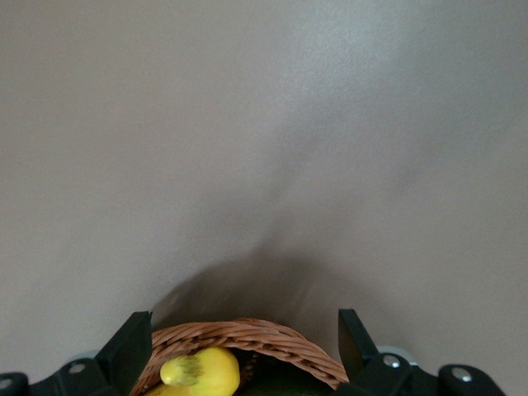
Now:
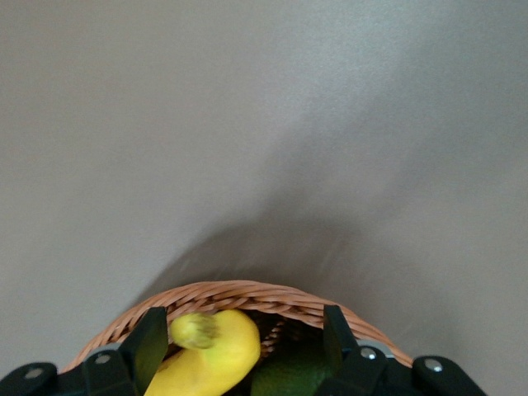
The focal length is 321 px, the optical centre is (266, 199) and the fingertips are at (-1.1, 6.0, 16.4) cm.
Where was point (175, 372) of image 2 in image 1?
out of view
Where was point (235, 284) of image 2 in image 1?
[218, 325]
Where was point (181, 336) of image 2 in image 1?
[169, 378]
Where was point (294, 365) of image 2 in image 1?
[270, 391]
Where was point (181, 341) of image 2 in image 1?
[170, 382]
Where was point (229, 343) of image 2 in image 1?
[211, 378]
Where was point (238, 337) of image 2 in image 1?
[219, 372]
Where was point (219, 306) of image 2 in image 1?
[204, 344]
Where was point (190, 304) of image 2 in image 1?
[179, 342]
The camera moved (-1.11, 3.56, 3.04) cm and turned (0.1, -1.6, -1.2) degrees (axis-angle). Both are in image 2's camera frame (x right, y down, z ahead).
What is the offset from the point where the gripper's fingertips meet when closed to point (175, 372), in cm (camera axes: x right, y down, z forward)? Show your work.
In image 1: out of view, so can't triangulate
Estimated depth ≈ 18.9 cm
Right of the camera = (x - centre x) × depth / focal length = (175 - 266) × 18.9 / 321 = -5.4 cm
Down from the camera = (y - centre y) × depth / focal length = (372 - 199) × 18.9 / 321 = 10.2 cm
From the fingertips = (right, down, depth) - fingertips = (-5.4, 10.2, 18.9) - (-1.1, 6.0, 16.4) = (-4.3, 4.2, 2.5) cm
Would the fingertips close on that exact spot? no
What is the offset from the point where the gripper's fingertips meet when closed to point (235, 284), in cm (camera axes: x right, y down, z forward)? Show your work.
In image 1: (218, 325)
Lens distortion: small
Corrected for the turn = (218, 325) rotated by (-0.1, 1.6, 1.2) degrees = (224, 324)
Disparity in y = 324 - 284 = 40 px
Pixels from centre = 324 - 199 = 125 px
Depth = (focal length × move down - pixels from centre × move ahead) / disparity = (321 × 3.56 - 125 × 3.04) / 40 = (1142.76 - 380) / 40 = 762.76 / 40 = 19.1 cm
Right of the camera = (x - centre x) × depth / focal length = (235 - 266) × 19.1 / 321 = -1.8 cm
Down from the camera = (y - centre y) × depth / focal length = (284 - 199) × 19.1 / 321 = 5.1 cm
From the fingertips = (right, down, depth) - fingertips = (-1.8, 5.1, 19.1) - (-1.1, 6.0, 16.4) = (-0.7, -0.9, 2.7) cm
Would the fingertips close on that exact spot? no
